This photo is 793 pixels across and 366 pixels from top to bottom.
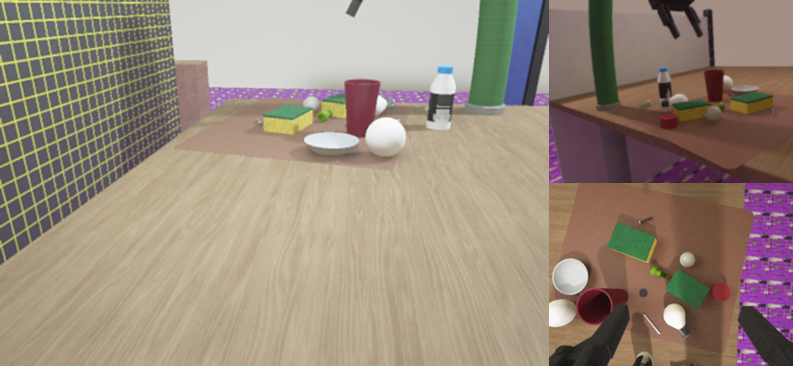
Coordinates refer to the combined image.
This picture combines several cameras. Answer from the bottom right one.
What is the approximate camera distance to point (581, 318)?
22.7cm

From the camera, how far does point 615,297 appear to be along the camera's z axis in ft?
0.819

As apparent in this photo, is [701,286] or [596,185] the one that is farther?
[596,185]

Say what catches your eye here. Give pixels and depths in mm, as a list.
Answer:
- bolt (658, 272): 314 mm
- cap (719, 291): 302 mm
- bulb (676, 318): 275 mm
- coin (642, 292): 331 mm
- ball (687, 259): 294 mm
- cup (599, 304): 283 mm

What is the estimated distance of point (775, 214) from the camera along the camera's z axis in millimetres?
1039

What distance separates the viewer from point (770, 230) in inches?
40.74

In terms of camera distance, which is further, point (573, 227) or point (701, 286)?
point (573, 227)

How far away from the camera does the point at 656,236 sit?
1.108 ft

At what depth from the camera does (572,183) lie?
34.9 centimetres

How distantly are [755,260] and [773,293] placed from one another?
1.044ft

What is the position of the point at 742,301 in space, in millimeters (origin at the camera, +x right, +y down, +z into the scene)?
(614, 232, 1019)

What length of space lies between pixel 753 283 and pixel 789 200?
801mm

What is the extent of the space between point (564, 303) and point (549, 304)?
28mm

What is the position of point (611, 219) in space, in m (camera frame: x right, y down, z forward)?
(-0.172, -0.158, 0.342)

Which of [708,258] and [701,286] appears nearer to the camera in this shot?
[701,286]

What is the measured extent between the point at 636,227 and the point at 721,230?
242mm

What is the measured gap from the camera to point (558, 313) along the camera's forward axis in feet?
0.905

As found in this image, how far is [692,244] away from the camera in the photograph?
335 millimetres
